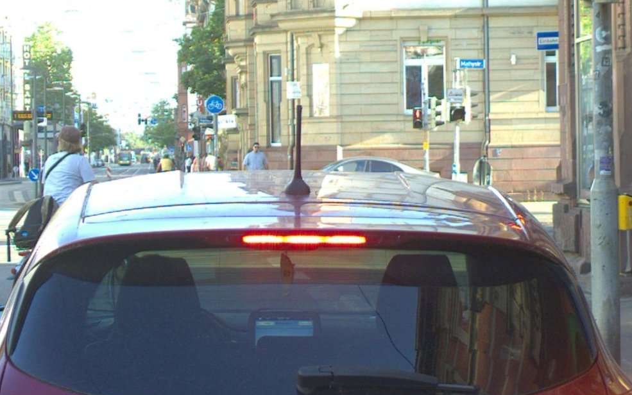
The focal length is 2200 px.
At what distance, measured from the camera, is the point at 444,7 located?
206ft

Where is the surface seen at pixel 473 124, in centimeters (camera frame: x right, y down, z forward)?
(448, -208, 6276)

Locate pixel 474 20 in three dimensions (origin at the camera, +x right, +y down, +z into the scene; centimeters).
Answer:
(451, -500, 6268)

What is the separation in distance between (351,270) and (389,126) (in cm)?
5838

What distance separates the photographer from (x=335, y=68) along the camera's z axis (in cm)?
6345

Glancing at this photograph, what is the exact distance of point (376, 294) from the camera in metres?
4.40

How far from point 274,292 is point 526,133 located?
5845cm

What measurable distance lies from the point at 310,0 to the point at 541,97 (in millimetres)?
7215

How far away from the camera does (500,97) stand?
62634mm

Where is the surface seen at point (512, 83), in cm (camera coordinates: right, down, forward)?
(560, -321, 6252)

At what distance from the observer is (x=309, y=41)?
68065 millimetres

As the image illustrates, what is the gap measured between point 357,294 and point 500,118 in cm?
5858

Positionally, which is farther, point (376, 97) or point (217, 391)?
point (376, 97)

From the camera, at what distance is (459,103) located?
202ft

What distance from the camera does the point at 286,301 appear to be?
429 cm

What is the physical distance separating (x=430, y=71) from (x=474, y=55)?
236 inches

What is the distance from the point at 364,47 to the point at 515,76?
14.4ft

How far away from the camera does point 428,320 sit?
4345mm

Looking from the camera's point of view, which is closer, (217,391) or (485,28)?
(217,391)

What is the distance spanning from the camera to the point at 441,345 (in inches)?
168
